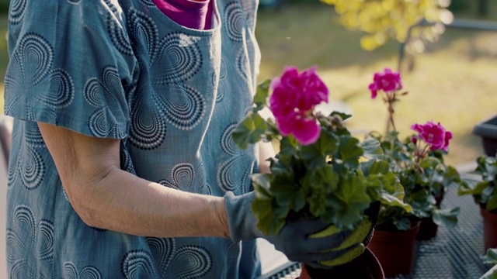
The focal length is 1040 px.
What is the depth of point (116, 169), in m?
1.72
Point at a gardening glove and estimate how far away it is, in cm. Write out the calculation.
Position in the image: (297, 235)
Edge pixels: (227, 215), (359, 253)
Span in pixels = √((359 - 227)² + (253 - 215)²) = 137 px
Actual span ≈ 20.8 cm
Depth = focal length × actual span / span in pixels = 1040 × 20.8 / 137 = 157.9 cm
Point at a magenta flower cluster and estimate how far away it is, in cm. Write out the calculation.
Position in the image: (297, 103)
Edge pixels: (295, 67), (300, 143)
Span in pixels = √((300 - 295)² + (143 - 67)²) = 76 px
Actual span ≈ 11.1 cm
Depth = focal length × actual span / span in pixels = 1040 × 11.1 / 76 = 151.9 cm
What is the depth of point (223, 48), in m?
1.93
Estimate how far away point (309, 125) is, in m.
1.49
